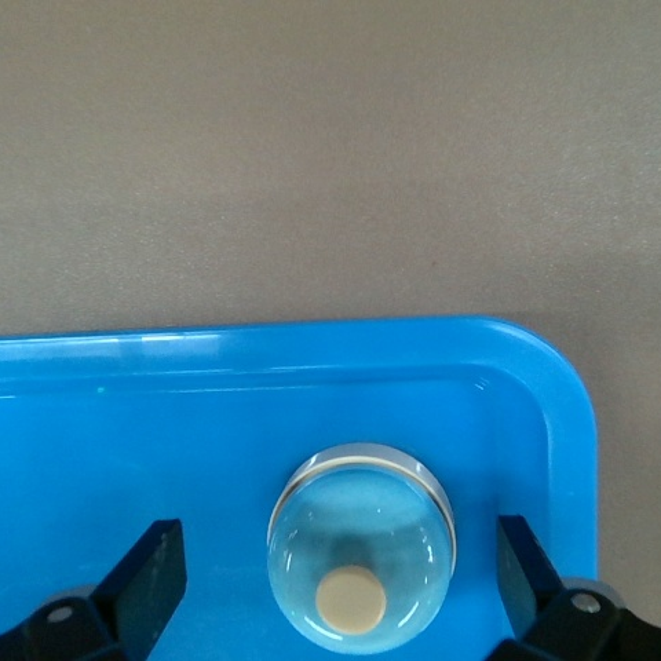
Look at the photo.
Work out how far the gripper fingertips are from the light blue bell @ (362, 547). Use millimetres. around 13 mm
